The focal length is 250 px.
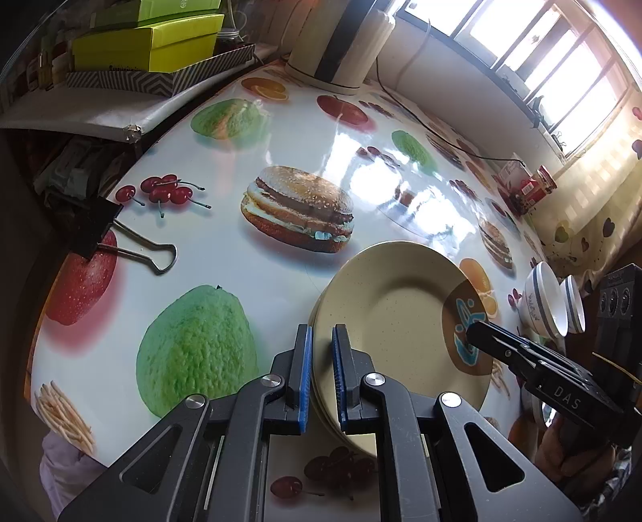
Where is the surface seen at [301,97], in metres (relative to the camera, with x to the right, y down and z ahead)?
(-0.025, -0.244, 0.290)

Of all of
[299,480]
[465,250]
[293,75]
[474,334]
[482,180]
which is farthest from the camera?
[482,180]

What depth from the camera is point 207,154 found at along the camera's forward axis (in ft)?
0.620

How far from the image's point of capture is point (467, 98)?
446 mm

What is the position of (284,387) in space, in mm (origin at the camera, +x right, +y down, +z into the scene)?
(-12, 40, 77)

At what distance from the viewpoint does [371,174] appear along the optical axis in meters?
0.254

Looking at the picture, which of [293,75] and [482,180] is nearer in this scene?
[293,75]

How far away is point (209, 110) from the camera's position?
0.705 feet

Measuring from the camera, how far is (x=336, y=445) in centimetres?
12.7

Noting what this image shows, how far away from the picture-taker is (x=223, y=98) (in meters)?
0.234

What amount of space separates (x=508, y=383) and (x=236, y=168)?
1.194ft

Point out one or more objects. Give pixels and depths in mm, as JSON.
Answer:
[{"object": "binder clip", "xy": [116, 237], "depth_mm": 132}, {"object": "fruit-printed table", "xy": [249, 273], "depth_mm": 159}]

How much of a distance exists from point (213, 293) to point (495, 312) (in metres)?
0.295

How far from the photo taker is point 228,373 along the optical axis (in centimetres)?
12.7

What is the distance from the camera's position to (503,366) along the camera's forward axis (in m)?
0.208

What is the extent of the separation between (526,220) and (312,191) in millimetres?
596

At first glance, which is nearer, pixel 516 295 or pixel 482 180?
pixel 516 295

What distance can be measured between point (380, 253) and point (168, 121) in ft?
0.983
